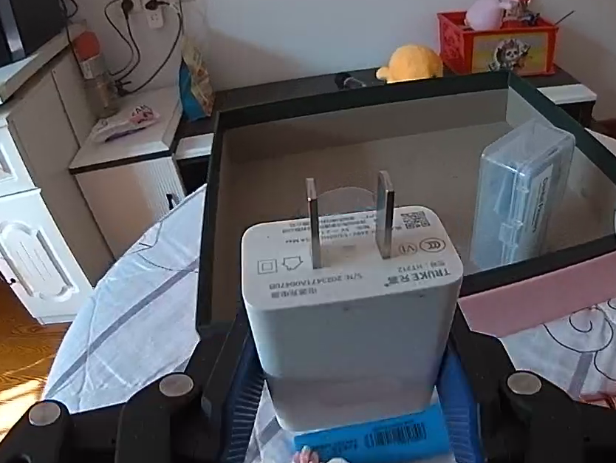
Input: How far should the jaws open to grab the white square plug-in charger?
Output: 3.7 centimeters
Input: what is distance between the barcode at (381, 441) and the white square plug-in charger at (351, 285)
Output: 15.4 centimeters
